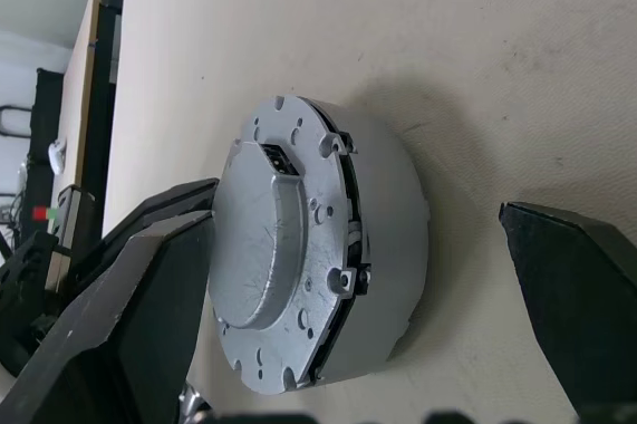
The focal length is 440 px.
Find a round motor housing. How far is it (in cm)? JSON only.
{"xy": [321, 213], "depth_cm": 10.5}
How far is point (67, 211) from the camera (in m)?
0.19
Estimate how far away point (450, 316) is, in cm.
11.3
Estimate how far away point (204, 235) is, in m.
0.09
